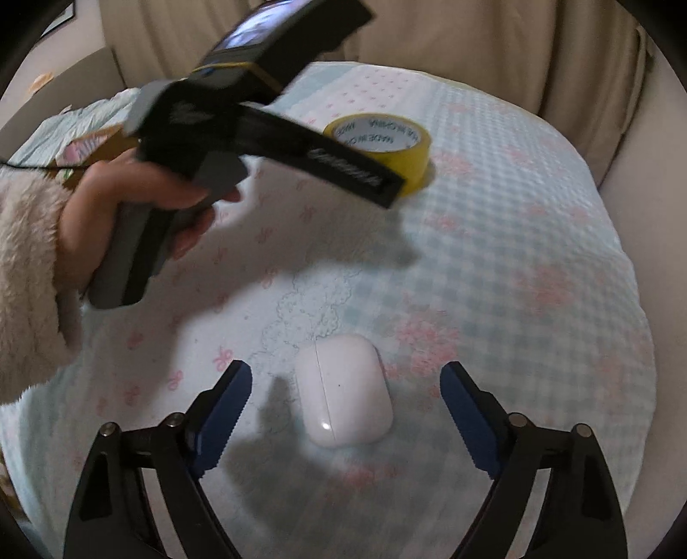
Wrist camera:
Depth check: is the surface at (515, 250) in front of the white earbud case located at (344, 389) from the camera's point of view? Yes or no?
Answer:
No.
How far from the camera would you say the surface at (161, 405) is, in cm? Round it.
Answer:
Approximately 12 centimeters.
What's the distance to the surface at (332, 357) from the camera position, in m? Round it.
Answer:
Approximately 0.12 meters.
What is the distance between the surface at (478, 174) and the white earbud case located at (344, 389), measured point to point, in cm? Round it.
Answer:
Approximately 22 centimeters.
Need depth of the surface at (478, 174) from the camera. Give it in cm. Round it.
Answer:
Approximately 21 centimeters.
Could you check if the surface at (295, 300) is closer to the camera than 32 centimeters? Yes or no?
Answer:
Yes.
